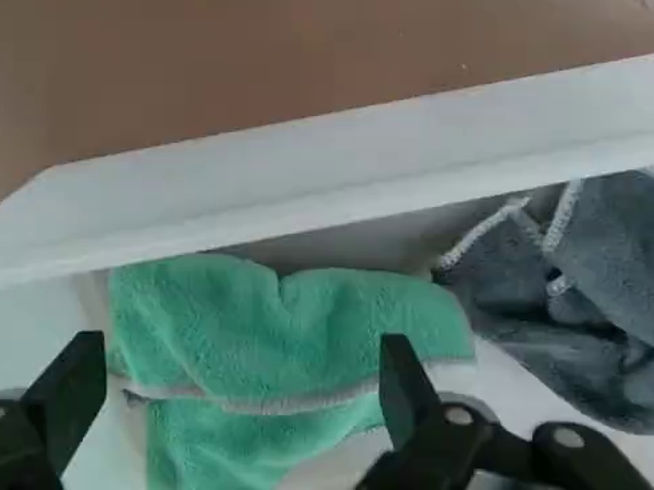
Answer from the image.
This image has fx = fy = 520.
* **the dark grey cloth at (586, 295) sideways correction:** right: 14 cm
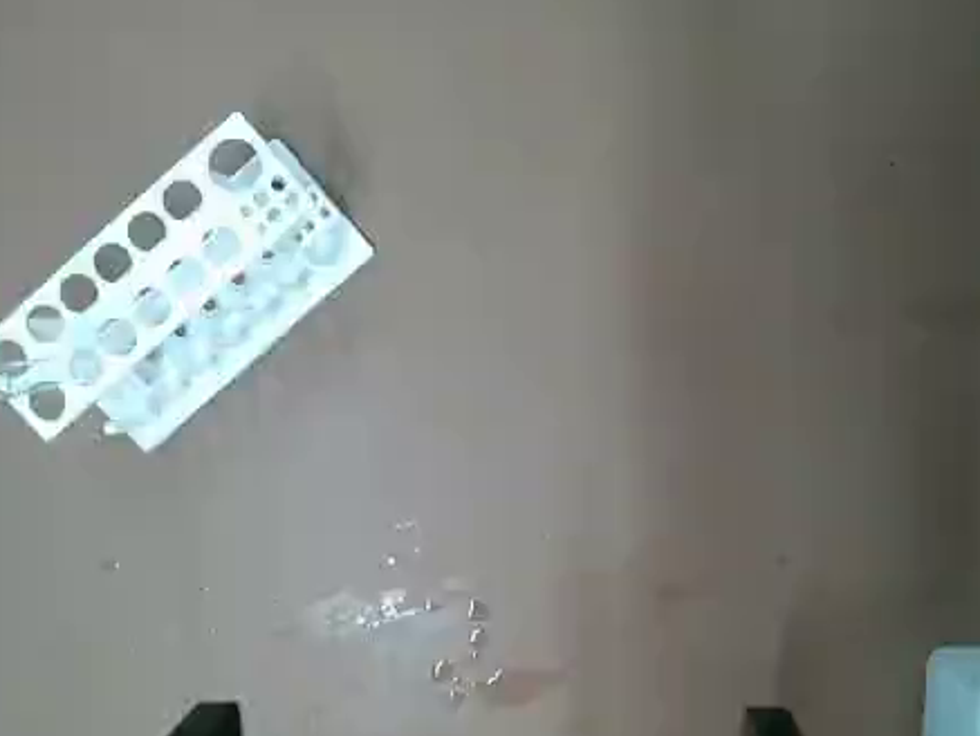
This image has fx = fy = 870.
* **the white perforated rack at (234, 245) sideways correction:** left: 18 cm
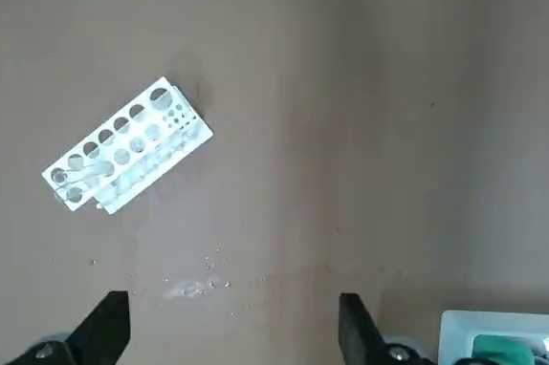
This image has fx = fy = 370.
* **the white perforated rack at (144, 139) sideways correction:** left: 15 cm
